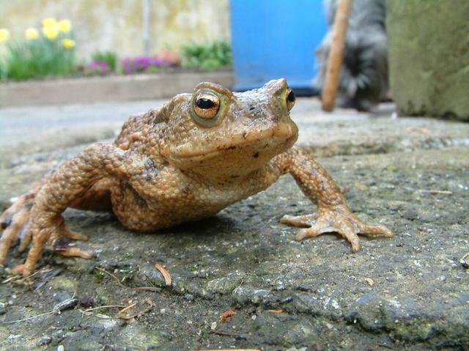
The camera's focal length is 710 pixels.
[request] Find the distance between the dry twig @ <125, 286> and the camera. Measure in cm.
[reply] 13.2cm
